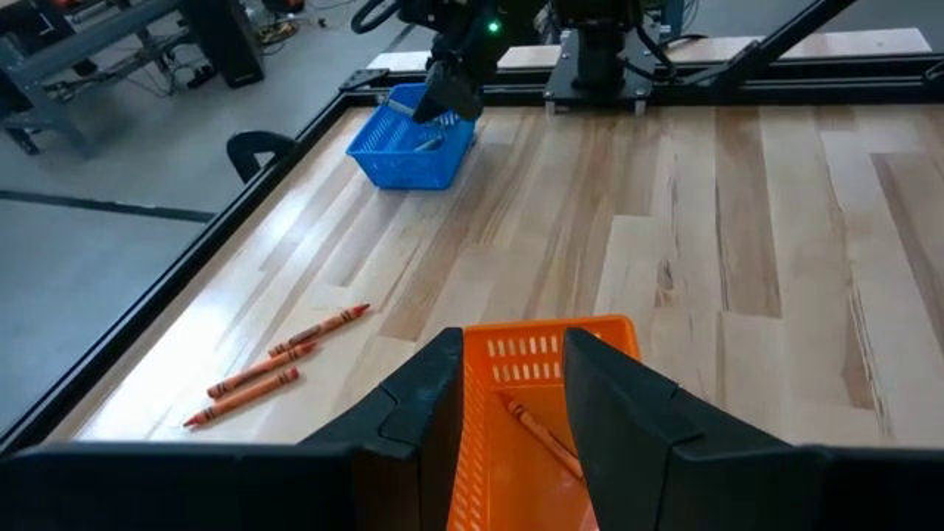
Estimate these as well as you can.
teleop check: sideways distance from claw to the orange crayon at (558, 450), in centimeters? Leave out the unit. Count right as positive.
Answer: 4.2
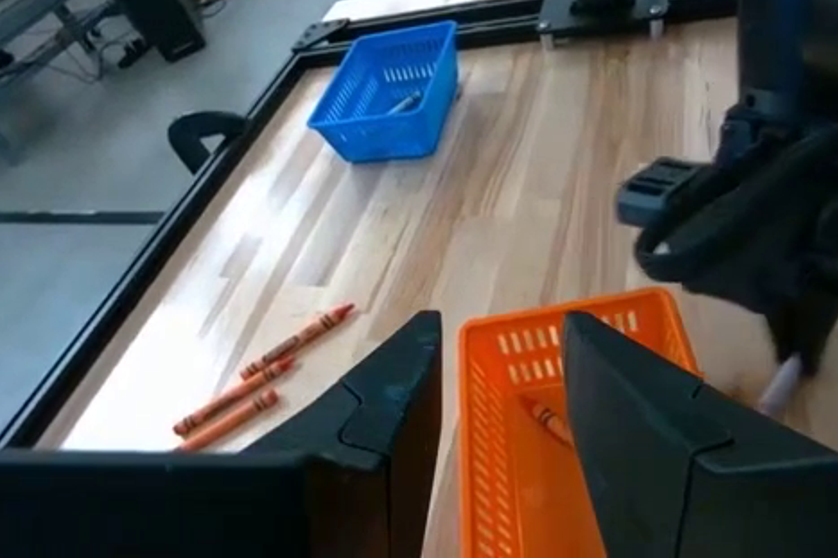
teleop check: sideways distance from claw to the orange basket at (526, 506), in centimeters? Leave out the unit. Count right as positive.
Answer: 2.5
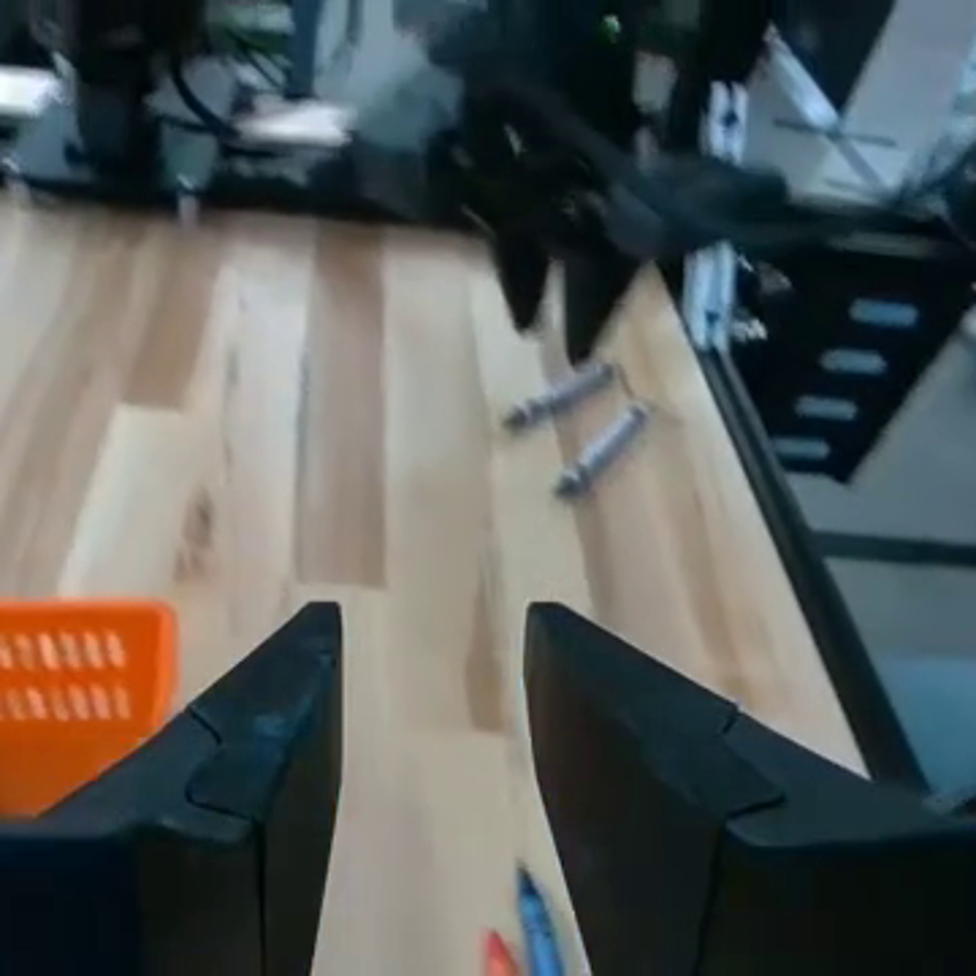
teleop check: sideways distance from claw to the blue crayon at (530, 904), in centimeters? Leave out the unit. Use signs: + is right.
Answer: 4.3
